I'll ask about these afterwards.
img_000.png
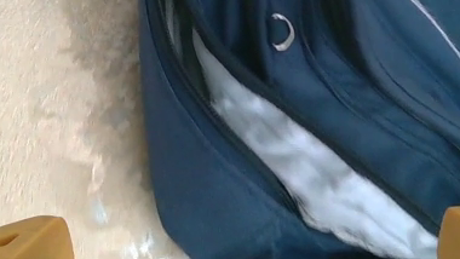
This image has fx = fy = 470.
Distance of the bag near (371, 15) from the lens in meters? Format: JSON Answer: {"estimate_m": 0.173}
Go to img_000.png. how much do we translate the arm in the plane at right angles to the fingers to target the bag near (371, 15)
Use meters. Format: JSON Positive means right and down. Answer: {"right_m": 0.045, "down_m": -0.011}
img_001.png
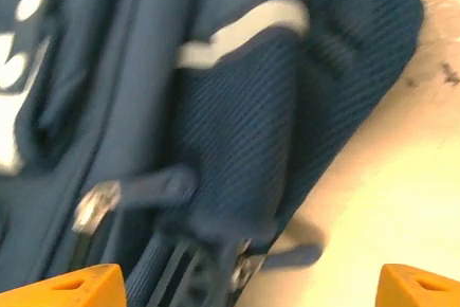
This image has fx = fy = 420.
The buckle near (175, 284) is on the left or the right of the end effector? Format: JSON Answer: {"estimate": "left"}
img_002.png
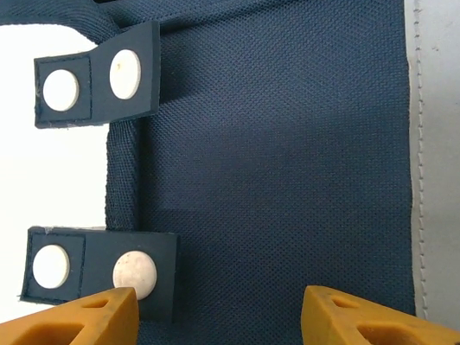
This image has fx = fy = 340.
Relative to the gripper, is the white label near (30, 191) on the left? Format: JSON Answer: {"estimate": true}
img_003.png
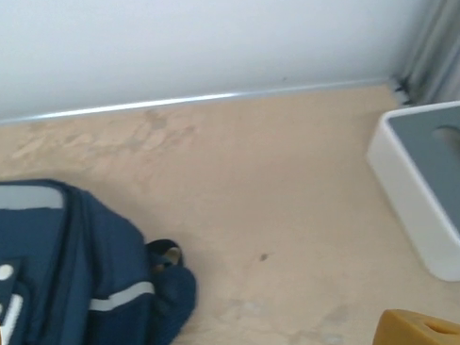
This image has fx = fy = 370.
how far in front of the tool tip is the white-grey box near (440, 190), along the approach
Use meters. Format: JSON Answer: {"estimate_m": 0.244}
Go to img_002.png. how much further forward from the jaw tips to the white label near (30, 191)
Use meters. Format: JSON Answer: {"estimate_m": 0.038}
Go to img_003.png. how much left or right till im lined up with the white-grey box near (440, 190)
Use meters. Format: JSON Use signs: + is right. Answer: {"right_m": 0.238}
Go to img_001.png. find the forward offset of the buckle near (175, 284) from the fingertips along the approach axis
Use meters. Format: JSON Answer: {"estimate_m": 0.038}
